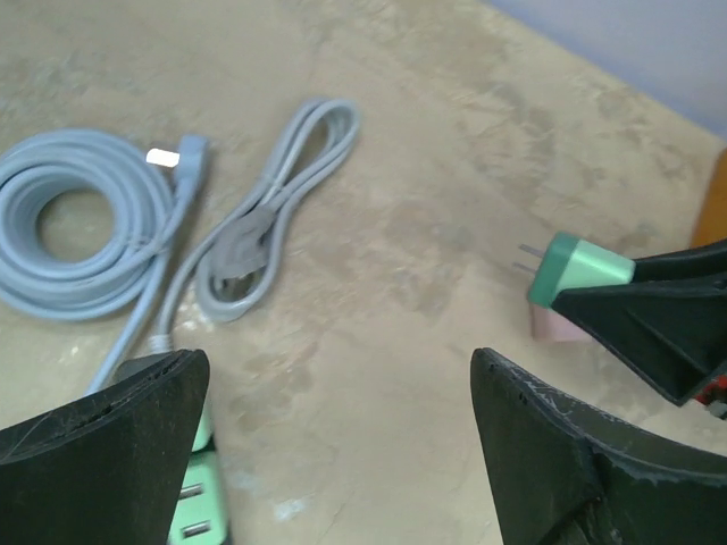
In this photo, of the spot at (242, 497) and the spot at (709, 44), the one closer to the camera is the spot at (242, 497).
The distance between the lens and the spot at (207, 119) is 35cm.
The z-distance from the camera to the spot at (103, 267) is 28cm.
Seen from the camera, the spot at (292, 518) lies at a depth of 32cm.
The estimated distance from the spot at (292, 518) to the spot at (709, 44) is 50cm.
